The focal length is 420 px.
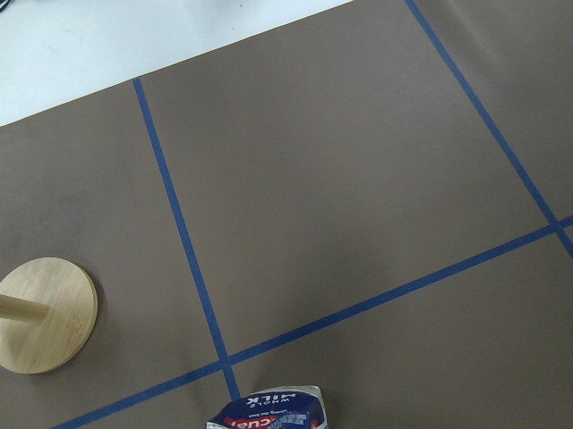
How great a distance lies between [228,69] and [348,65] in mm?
162

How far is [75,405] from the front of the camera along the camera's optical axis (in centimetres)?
43.7

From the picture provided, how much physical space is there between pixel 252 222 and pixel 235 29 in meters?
0.344

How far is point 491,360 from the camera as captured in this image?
0.427 meters

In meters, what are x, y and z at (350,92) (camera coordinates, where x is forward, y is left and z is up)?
(0.544, -0.083, 0.163)

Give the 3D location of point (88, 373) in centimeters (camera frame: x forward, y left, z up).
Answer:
(44.7, 21.4, -16.9)

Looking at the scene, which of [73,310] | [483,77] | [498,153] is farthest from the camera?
[483,77]

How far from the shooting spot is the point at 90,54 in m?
0.661

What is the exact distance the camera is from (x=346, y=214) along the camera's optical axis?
48.9 cm

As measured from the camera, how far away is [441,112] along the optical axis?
52.6 centimetres

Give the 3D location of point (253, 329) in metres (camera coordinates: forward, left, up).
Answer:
(0.452, 0.036, -0.122)

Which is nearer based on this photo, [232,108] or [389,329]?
[389,329]

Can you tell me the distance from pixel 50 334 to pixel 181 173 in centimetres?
23.1

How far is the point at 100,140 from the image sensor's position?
54.3 centimetres

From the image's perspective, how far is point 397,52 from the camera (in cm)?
56.0

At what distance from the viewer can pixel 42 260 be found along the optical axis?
1.575 feet

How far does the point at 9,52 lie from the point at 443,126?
68.4 centimetres

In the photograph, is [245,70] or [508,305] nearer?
[508,305]

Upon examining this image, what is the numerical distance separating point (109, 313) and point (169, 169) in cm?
18.5

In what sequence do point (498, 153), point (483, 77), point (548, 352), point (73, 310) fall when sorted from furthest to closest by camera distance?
point (483, 77) > point (498, 153) > point (73, 310) > point (548, 352)

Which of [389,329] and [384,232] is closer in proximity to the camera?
[389,329]

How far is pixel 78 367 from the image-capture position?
1.476 ft

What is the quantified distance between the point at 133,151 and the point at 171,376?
28.0cm
